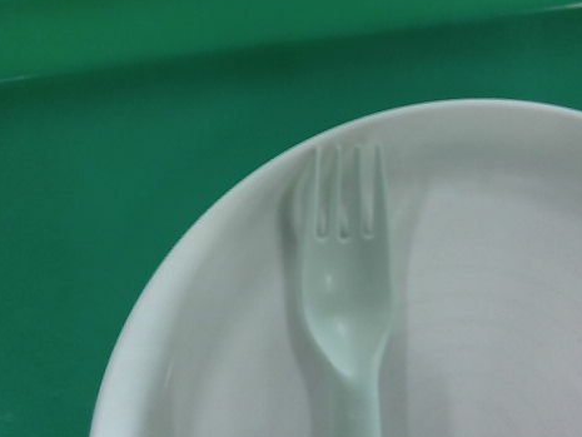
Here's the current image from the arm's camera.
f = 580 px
Could you tell me how far apart the spot at pixel (84,174) and the spot at pixel (105,100) really are? Tell me briefly.
About 2.1 cm, straight-line.
Say the depth of the spot at pixel (84,174). Answer in a sentence.
The spot at pixel (84,174) sits about 15.7 cm away.
Let me know the depth of the spot at pixel (436,145). Tell me briefly.
Around 13.9 cm.
Less than 13 cm from the camera: is that where the spot at pixel (58,359) is? True or false?
false
